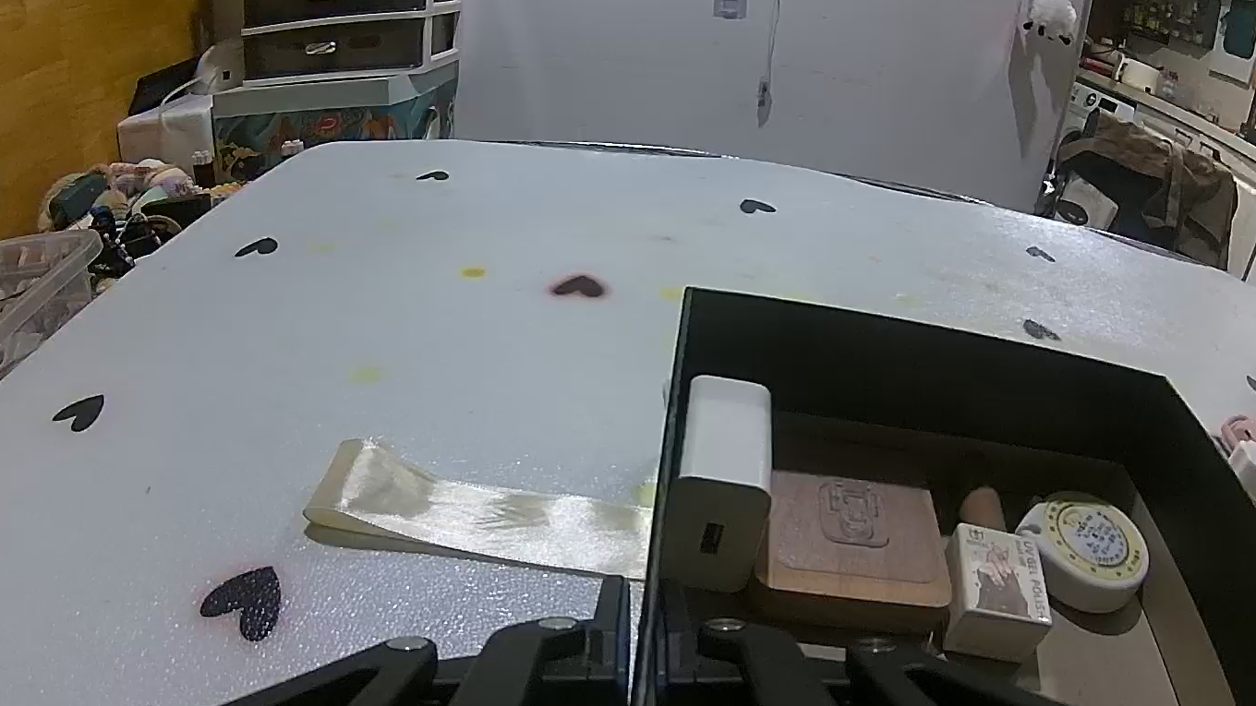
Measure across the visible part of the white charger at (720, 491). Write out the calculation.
Physical size: about 6.5 cm
Endpoints: (704, 588), (739, 380)
Size in the image = sqrt((739 - 704)^2 + (588 - 380)^2) = 211 px
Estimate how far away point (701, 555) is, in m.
0.194
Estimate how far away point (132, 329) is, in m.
0.299
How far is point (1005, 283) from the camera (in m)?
0.438
